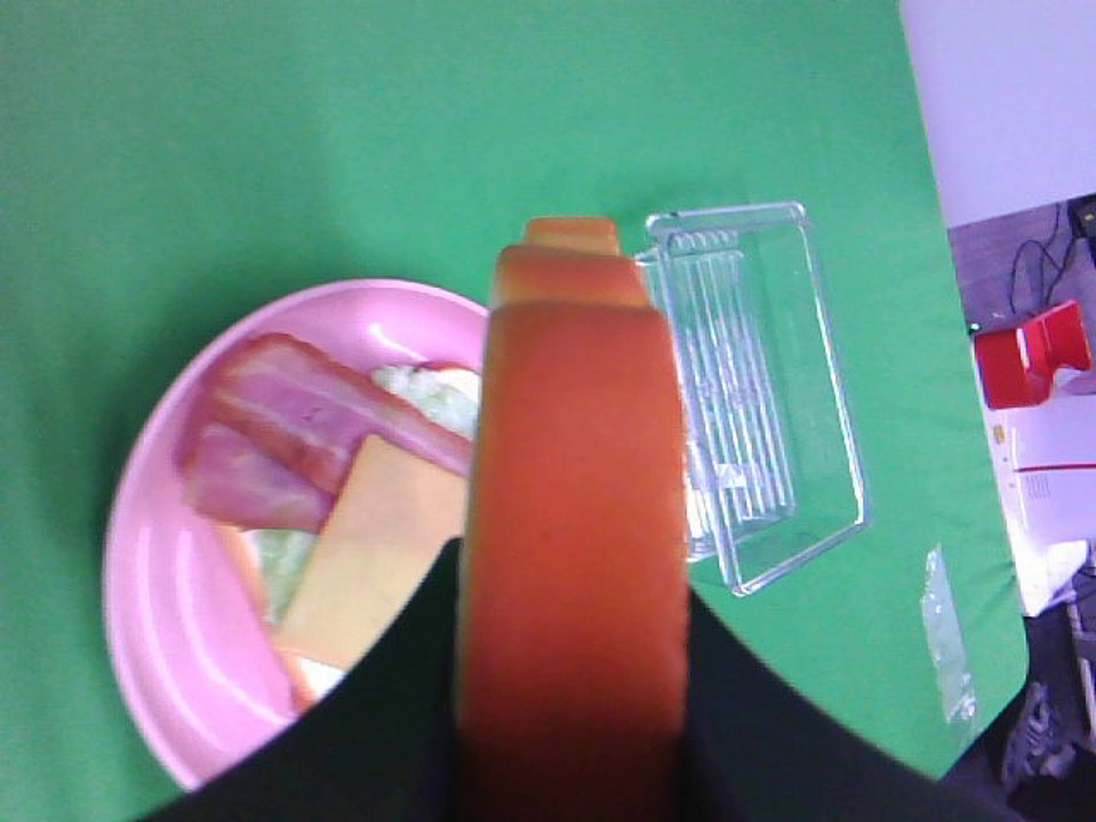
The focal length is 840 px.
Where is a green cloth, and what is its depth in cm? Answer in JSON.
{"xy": [211, 158], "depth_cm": 32.7}
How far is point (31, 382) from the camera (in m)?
0.28
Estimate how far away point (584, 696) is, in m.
0.07
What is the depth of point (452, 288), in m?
0.39
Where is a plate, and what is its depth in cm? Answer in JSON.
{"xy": [202, 684], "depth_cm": 29.5}
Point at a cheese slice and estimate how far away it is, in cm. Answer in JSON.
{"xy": [398, 512], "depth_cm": 32.7}
